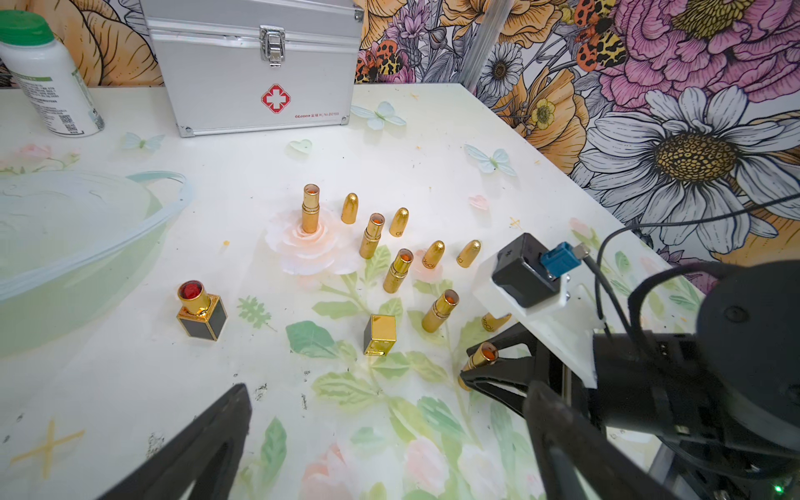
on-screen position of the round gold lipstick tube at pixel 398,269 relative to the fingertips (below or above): Above
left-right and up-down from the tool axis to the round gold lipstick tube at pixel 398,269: Right 0.3 inches; down 2.7 inches
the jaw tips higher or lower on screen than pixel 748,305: Lower
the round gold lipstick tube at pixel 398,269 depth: 11.6 inches
